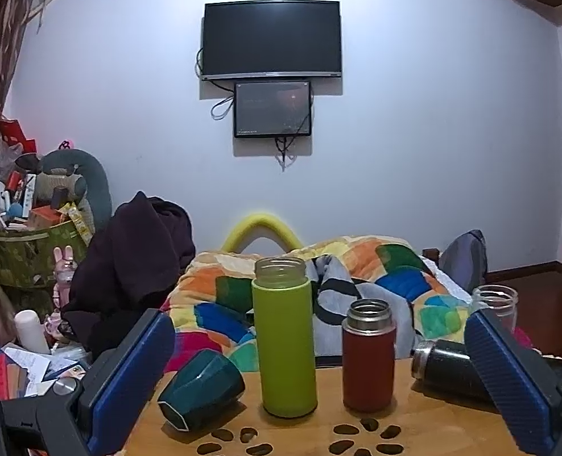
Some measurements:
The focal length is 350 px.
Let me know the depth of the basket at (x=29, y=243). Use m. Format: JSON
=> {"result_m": 1.412}
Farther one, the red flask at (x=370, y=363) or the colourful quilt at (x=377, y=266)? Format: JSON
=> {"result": "colourful quilt"}
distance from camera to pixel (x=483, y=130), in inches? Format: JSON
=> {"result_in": 72.0}
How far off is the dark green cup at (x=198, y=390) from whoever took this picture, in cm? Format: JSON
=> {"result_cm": 33.8}
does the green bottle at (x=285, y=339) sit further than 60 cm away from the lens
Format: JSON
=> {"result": false}
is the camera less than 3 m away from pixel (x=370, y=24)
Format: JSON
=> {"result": true}
